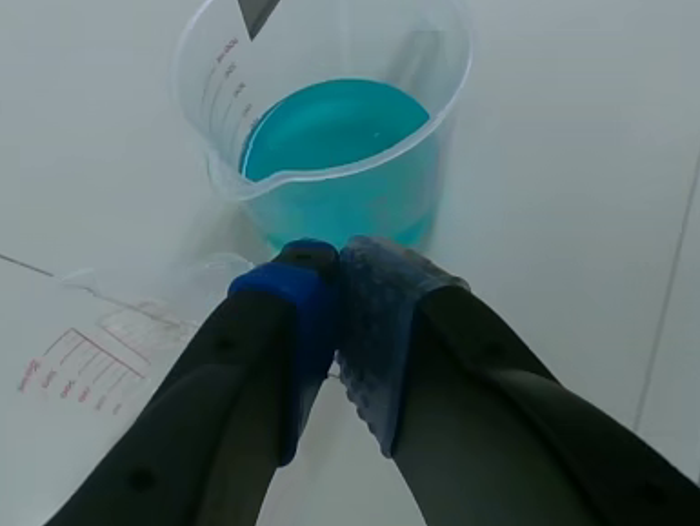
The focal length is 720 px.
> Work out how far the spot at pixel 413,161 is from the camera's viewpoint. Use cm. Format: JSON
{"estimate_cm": 22.1}
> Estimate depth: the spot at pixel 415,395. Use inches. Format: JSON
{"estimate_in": 4.2}
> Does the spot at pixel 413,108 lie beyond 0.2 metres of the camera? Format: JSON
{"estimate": true}
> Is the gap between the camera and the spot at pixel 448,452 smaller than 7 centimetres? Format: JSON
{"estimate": false}
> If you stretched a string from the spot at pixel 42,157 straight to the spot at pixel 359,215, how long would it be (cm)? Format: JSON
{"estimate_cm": 18.2}
